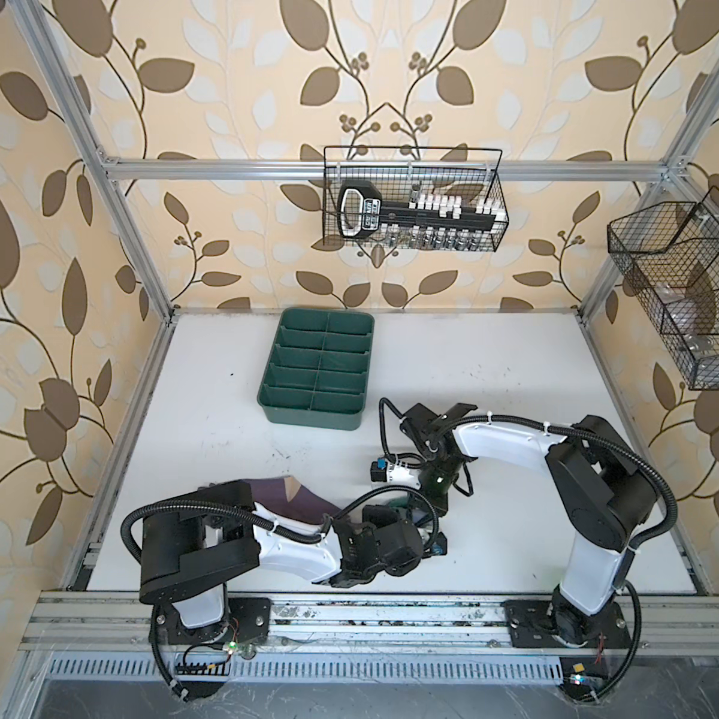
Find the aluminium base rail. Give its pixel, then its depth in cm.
(69, 639), 73.6 cm
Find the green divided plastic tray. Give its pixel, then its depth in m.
(313, 377), 1.006 m
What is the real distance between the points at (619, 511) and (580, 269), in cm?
84.7
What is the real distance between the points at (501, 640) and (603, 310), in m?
0.877
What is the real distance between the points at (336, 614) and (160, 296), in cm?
90.1
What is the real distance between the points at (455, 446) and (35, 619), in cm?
78.5
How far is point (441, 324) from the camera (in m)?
1.213
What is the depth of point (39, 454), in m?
0.771
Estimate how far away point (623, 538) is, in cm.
47.5
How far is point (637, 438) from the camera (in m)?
1.030
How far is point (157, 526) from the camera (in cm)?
46.8
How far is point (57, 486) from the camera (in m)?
0.826
